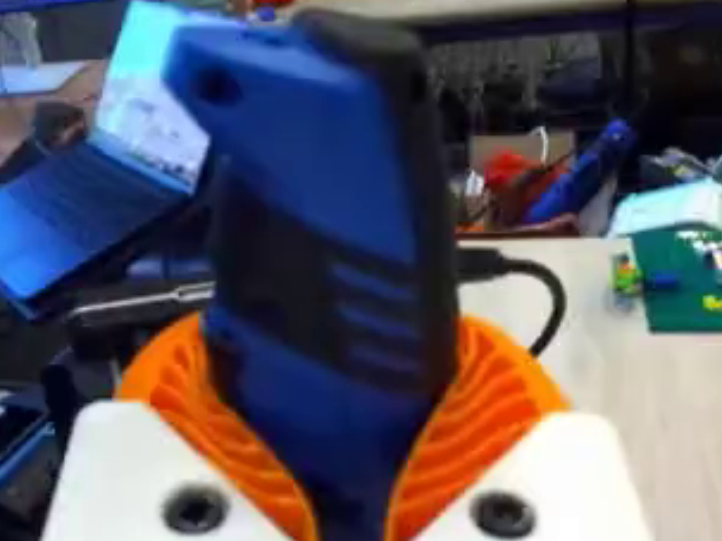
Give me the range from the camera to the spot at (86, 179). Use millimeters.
1159 mm
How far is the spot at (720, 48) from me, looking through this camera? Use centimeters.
248.5 cm
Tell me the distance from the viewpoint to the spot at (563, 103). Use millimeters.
2766 mm
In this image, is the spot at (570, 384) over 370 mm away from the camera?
Yes
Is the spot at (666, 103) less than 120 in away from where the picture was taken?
Yes
